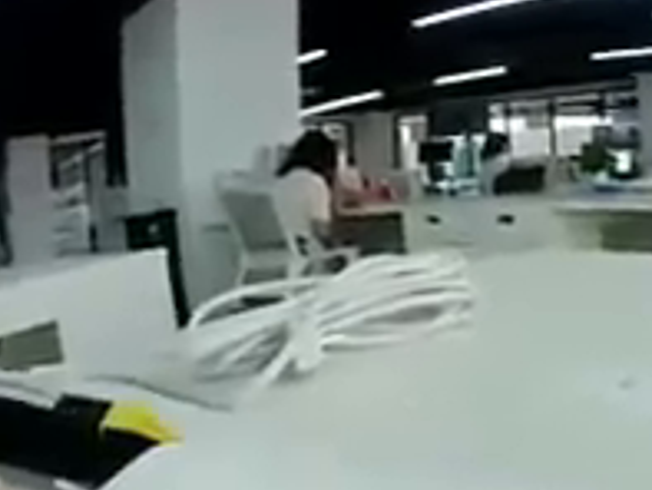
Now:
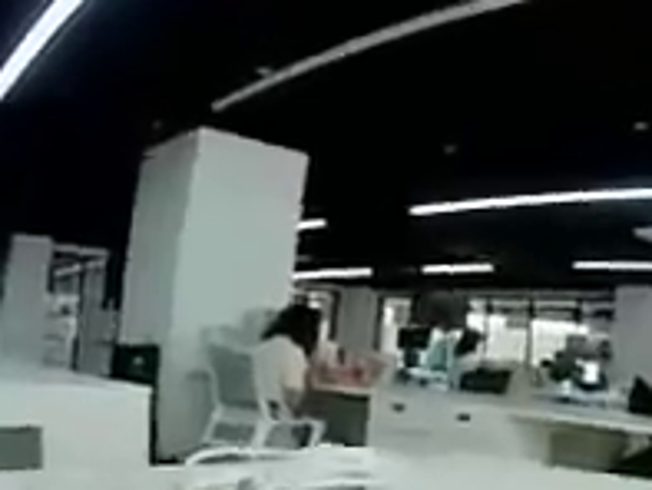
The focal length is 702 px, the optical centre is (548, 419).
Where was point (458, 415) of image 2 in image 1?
[499, 218]
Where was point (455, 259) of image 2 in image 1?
[466, 67]
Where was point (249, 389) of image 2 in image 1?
[274, 228]
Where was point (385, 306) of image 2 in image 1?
[401, 125]
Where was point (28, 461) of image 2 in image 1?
[48, 357]
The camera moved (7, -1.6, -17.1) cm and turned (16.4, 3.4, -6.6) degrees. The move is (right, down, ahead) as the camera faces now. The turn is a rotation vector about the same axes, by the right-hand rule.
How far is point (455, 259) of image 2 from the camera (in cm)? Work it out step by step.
Match in image 1: (466, 67)
Lens distortion: too large to triangulate
Depth by eye: about 533.9 cm
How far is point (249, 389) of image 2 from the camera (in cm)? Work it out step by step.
Match in image 1: (274, 228)
Lens distortion: too large to triangulate
Depth by eye: about 311.0 cm
